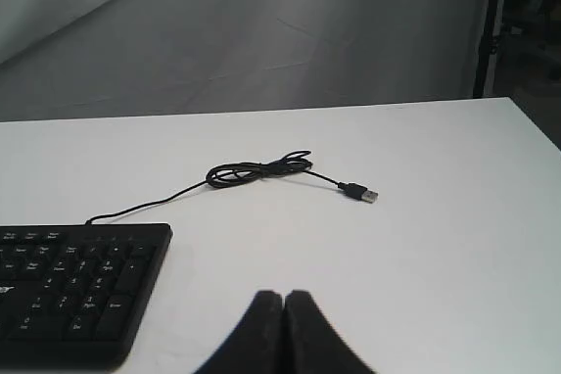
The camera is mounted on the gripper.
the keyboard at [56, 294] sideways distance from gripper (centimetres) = left: 16
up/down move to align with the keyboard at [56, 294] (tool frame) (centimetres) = down: 10
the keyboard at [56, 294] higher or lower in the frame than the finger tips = higher
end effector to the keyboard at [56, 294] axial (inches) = 8
